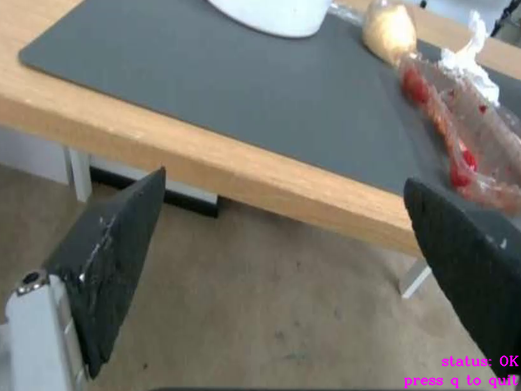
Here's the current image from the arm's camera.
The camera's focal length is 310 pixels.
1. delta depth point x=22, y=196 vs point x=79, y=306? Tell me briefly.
From the viewpoint, point x=22, y=196 is farther than point x=79, y=306 by approximately 0.990 meters.
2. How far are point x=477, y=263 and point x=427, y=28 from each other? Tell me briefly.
The distance from point x=477, y=263 to point x=427, y=28 is 0.731 meters.
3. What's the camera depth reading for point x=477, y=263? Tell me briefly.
Measured from the camera, point x=477, y=263 is 0.088 meters away.
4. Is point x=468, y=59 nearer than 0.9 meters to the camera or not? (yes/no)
yes
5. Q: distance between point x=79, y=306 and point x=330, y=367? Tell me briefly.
The Euclidean distance from point x=79, y=306 to point x=330, y=367 measures 1.070 meters.
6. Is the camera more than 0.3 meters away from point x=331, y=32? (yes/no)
yes
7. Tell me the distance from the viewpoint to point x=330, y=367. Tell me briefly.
In camera coordinates, point x=330, y=367 has a depth of 1.030 meters.
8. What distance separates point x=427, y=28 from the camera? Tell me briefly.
Measured from the camera, point x=427, y=28 is 0.682 meters away.
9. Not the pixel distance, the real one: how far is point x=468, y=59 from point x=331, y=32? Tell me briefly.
The straight-line distance between point x=468, y=59 and point x=331, y=32 is 0.228 meters.
